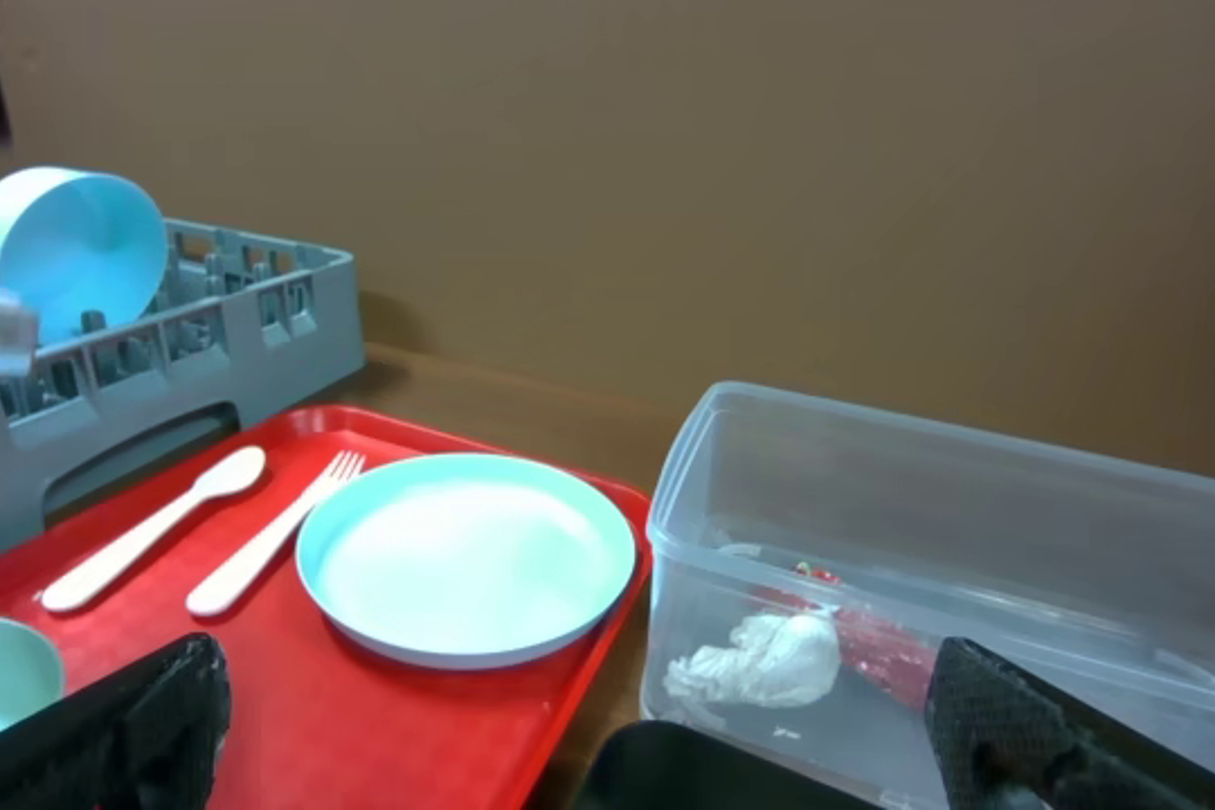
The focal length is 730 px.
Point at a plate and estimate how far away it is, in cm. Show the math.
Pixel: (466, 550)
Edges: (298, 562), (633, 562)
Size in pixels = 633 − 298 = 335 px
Real size ≈ 17.7 cm
Depth = focal length × real size / size in pixels = 730 × 17.7 / 335 = 38.6 cm
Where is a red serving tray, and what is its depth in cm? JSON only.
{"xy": [363, 732], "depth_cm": 30.3}
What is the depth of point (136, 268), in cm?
50.3
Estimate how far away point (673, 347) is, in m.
0.612
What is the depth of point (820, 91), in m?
0.501
